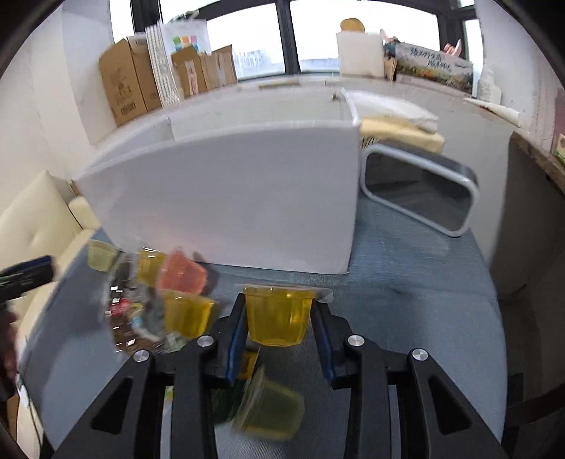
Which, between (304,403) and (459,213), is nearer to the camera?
(304,403)

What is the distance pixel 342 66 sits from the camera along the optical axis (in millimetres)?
548

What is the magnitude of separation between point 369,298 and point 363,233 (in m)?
0.07

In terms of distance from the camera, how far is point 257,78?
2.587 ft

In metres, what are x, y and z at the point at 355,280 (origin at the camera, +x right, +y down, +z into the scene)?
(0.063, 0.030, 0.168)

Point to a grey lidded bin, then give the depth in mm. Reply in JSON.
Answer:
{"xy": [420, 191], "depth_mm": 195}

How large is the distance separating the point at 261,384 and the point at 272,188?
111 mm

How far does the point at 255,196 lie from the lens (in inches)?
5.22

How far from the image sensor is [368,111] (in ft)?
0.71

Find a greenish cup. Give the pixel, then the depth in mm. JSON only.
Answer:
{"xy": [270, 408], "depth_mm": 89}

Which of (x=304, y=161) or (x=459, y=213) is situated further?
(x=459, y=213)

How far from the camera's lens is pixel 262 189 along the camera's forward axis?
0.13 meters

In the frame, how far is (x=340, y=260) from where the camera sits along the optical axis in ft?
0.53

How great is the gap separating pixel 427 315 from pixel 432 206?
0.12m

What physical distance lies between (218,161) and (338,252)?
10.3cm

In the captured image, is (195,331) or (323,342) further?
(195,331)

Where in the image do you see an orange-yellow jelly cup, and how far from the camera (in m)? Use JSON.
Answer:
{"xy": [277, 316], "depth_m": 0.105}

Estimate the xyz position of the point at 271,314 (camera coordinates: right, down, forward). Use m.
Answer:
(-0.004, 0.035, 0.105)

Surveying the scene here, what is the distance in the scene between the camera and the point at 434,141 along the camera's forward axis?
0.667 ft

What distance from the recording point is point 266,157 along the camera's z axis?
111mm
